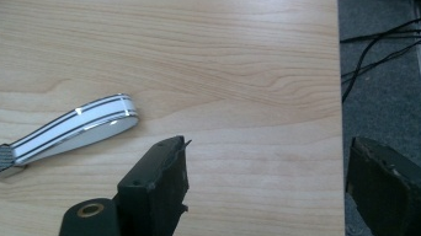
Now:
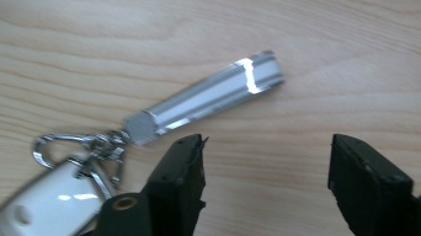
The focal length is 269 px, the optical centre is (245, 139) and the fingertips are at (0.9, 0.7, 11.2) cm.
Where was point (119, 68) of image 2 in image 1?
out of view
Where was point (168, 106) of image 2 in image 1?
[30, 138]
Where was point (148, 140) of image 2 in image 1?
[7, 172]
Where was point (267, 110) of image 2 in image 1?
[130, 145]
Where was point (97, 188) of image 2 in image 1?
out of view
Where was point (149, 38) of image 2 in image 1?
[32, 92]
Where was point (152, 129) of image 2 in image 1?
[11, 161]
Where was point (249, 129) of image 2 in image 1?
[110, 162]
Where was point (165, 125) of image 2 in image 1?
[26, 156]
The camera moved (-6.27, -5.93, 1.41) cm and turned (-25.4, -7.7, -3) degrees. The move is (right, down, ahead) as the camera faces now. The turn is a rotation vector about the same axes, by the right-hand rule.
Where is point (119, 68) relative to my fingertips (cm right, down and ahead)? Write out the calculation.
Match in image 1: out of view, so can't triangulate
Depth by eye ≈ 15.2 cm
Right of the camera = (x - centre x) · depth / focal length = (119 - 245) · 15.2 / 269 = -7.1 cm
Down from the camera = (y - centre y) · depth / focal length = (68 - 139) · 15.2 / 269 = -4.0 cm
Offset = (right, down, depth) - fingertips = (-7.1, -4.0, 15.2) - (0.9, 0.7, 11.2) = (-8.0, -4.7, 4.0) cm
Would closing now pinch that exact spot? no
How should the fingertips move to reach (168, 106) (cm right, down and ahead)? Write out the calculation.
Match in image 1: (30, 138)
Lens distortion: small
Corrected for the turn = (30, 138) rotated by (25.4, 7.7, 3) degrees = (68, 5)
Parallax in y = 5 - 106 = -101 px
Pixels from centre = 5 - 139 = -134 px
Depth = (focal length · move down - pixels from centre · move ahead) / parallax = (269 · (-5.93) - (-134) · 1.41) / (-101) = (-1595.17 - (-188.94)) / (-101) = -1406.23 / (-101) = 13.9 cm
Right of the camera = (x - centre x) · depth / focal length = (168 - 245) · 13.9 / 269 = -4.0 cm
Down from the camera = (y - centre y) · depth / focal length = (106 - 139) · 13.9 / 269 = -1.7 cm
Offset = (right, down, depth) - fingertips = (-4.0, -1.7, 13.9) - (0.9, 0.7, 11.2) = (-4.9, -2.4, 2.7) cm
Would closing now pinch that exact spot? no
